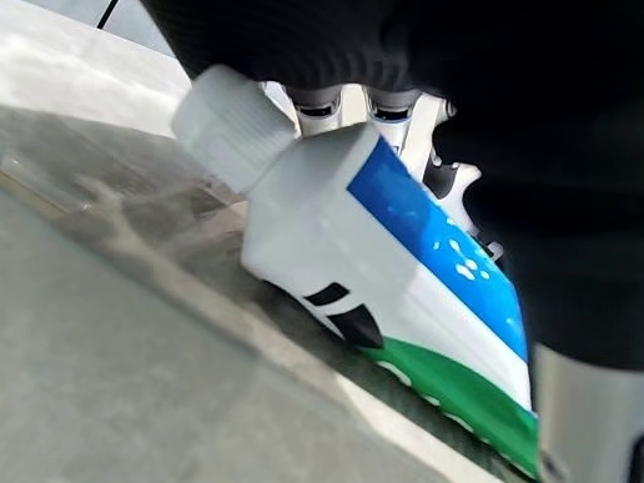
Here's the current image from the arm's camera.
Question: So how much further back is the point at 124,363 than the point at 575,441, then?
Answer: 0.9 in

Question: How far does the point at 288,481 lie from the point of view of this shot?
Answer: 4.2 in

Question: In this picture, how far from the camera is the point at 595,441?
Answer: 3.2 in

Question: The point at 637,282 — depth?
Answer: 2.3 in

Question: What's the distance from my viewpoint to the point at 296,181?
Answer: 4.9 in

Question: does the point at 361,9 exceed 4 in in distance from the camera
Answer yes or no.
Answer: no

